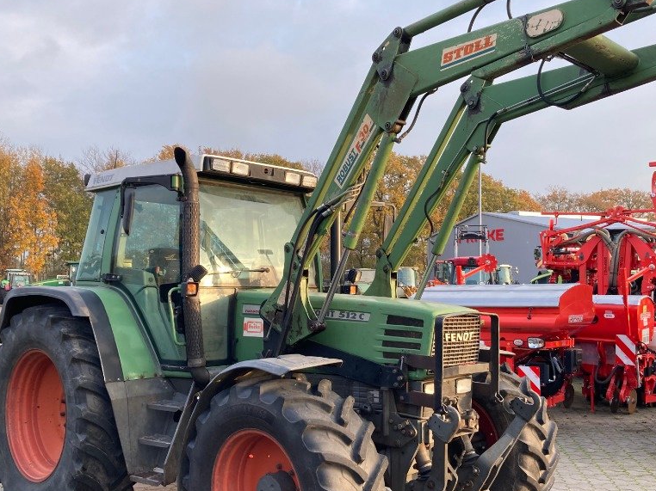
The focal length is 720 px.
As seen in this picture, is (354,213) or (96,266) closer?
(354,213)

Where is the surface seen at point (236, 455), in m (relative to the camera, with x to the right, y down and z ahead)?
(-0.49, 1.14, 3.93)

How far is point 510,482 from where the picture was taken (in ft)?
14.5

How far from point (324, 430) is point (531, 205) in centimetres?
5215

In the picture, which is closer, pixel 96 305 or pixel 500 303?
pixel 96 305

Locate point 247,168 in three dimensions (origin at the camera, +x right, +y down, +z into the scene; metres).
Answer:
(-0.55, -0.53, 4.99)

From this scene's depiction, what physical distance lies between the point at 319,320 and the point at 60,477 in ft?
6.47

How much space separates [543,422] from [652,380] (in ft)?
18.8

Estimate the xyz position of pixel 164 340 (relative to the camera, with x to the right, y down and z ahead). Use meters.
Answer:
(-1.07, 0.63, 4.84)

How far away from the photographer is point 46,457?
5330mm

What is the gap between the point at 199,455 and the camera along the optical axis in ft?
12.8

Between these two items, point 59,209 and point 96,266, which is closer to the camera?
point 96,266

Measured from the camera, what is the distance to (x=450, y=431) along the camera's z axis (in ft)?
12.1

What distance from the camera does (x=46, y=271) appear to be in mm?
39420

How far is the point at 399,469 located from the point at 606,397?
20.9ft

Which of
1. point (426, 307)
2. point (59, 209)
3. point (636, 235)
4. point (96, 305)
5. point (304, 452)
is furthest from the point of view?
point (59, 209)

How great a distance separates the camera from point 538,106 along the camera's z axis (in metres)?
4.33

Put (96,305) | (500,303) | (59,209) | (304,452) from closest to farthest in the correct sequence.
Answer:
(304,452)
(96,305)
(500,303)
(59,209)

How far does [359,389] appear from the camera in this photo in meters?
4.19

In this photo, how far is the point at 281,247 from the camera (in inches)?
205

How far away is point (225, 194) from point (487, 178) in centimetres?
4229

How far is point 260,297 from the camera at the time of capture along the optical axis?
4650 mm

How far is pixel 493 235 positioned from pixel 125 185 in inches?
985
